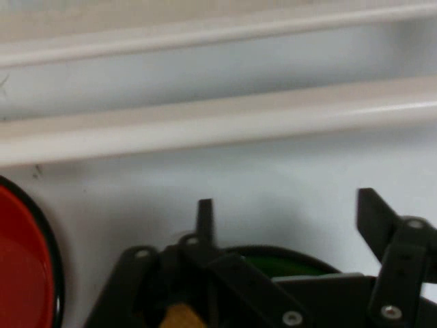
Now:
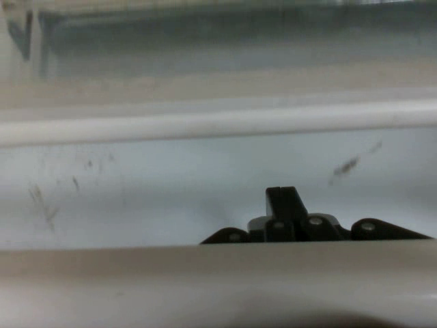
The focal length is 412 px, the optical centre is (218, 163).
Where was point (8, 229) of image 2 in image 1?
out of view
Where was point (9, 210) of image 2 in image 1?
out of view
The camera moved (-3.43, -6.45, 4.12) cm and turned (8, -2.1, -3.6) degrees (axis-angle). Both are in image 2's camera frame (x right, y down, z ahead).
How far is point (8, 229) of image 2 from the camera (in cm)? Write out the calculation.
Same point in image 1: out of view, so can't triangulate
Depth ≈ 28.8 cm
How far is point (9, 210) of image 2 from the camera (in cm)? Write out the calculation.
Same point in image 1: out of view, so can't triangulate
Depth ≈ 29.2 cm
